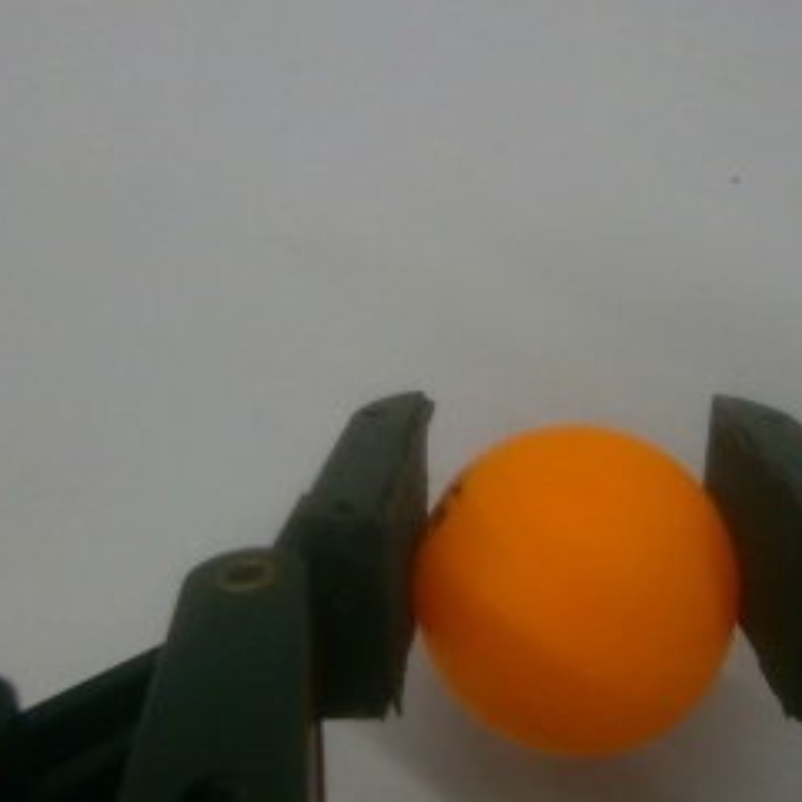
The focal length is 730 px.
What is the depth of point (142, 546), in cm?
13.8
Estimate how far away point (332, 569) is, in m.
0.070
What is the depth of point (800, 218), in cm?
18.0
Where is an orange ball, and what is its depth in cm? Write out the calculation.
Position in the image: (573, 589)
Endpoints: (576, 426), (576, 753)
Apparent size = 753 − 426 = 327 px
Physical size ≈ 3.6 cm
Depth = focal length × physical size ÷ apparent size = 730 × 3.6 ÷ 327 = 8.0 cm
